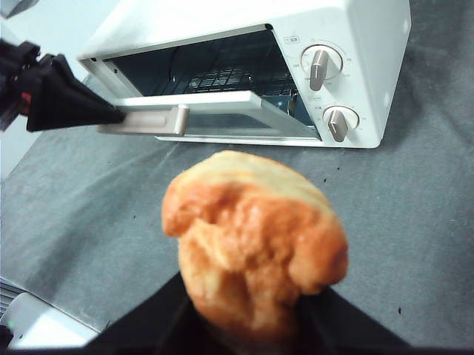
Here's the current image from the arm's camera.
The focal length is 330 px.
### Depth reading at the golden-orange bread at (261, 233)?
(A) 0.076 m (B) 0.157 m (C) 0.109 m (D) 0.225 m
A

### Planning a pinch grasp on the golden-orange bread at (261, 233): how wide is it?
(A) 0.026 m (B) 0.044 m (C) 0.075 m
B

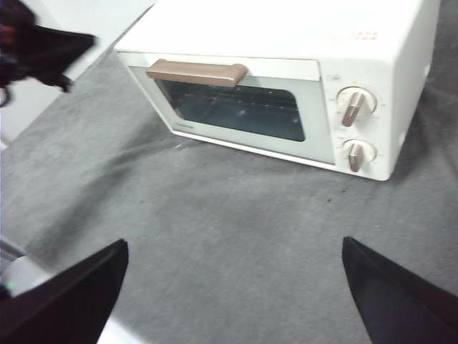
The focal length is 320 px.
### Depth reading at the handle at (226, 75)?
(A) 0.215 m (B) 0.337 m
B

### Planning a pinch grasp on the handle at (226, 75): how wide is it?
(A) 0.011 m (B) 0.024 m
B

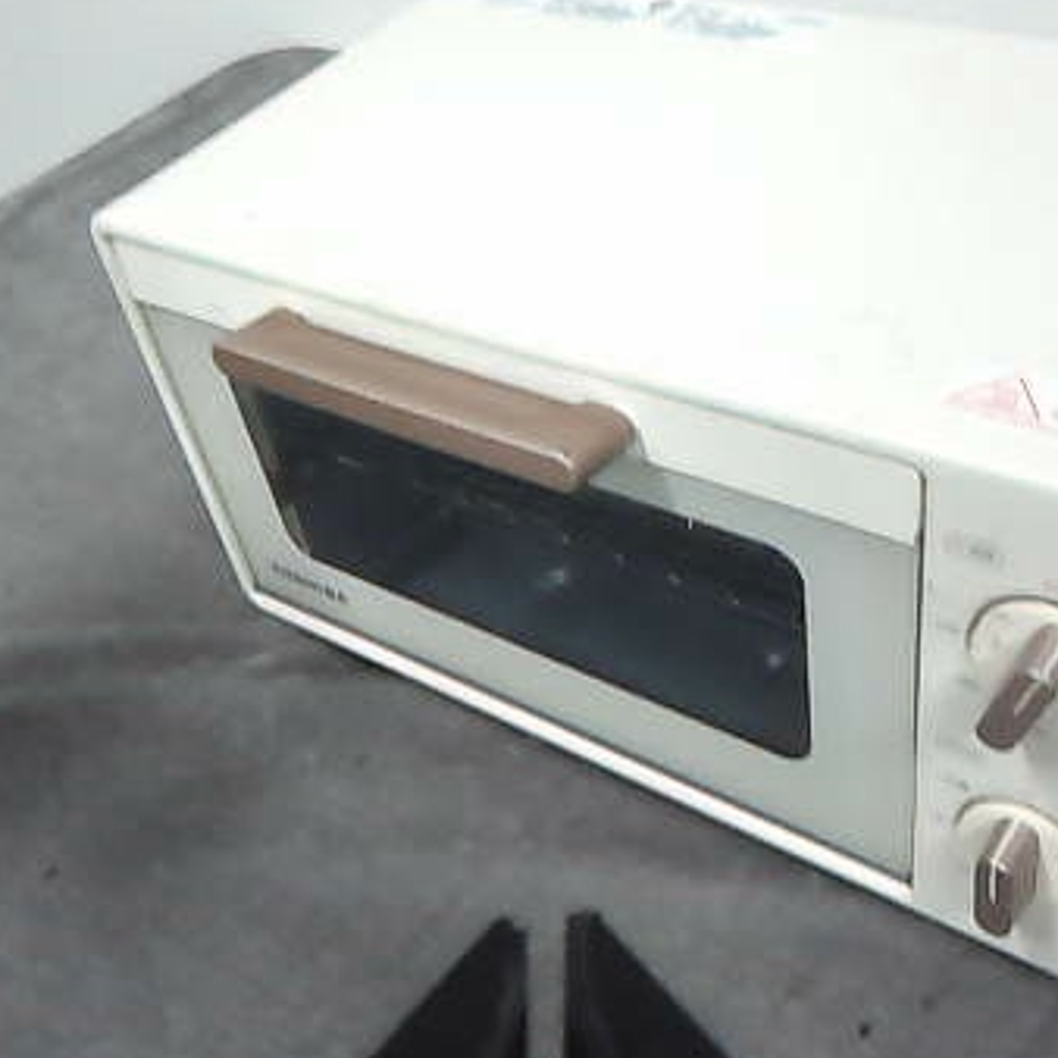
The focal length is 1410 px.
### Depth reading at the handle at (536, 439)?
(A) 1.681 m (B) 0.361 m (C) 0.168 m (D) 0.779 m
B

